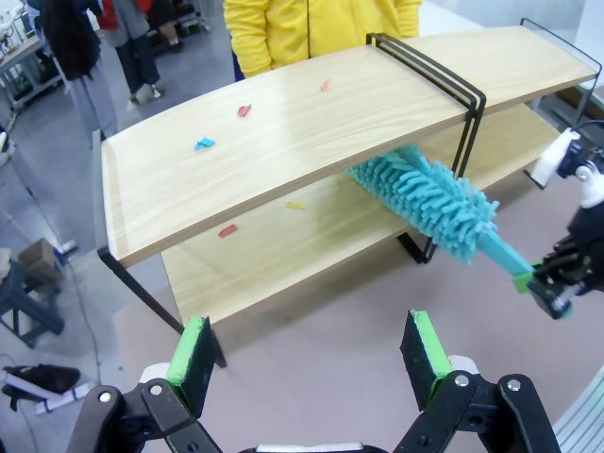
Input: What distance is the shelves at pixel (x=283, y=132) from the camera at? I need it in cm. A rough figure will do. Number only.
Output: 33
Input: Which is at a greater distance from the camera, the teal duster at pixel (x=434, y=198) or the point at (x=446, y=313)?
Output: point at (x=446, y=313)
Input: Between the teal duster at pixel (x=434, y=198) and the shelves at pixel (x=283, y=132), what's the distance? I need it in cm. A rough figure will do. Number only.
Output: 19
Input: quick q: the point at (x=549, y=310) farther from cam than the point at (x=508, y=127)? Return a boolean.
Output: false
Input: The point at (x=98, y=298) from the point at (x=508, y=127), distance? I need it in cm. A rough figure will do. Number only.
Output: 192
